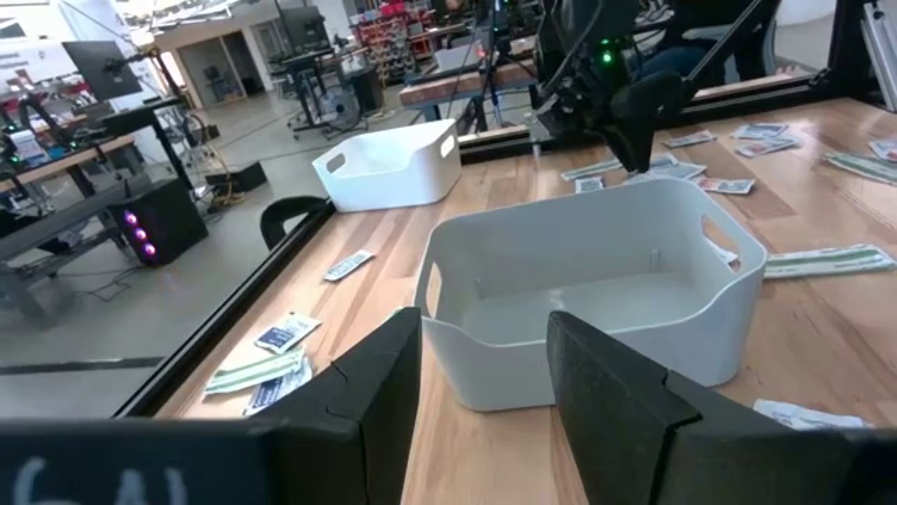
**Question:** Which side of the fingers is the white bin at [589, 293] on, and how far over? Tell me briefly.
**Answer:** 101 millimeters to the right or so.

**Question:** How far does the hand have to reach forward to get level with the white bin at [589, 293]? Tell me briefly.
**Answer:** Looks like 243 millimeters.

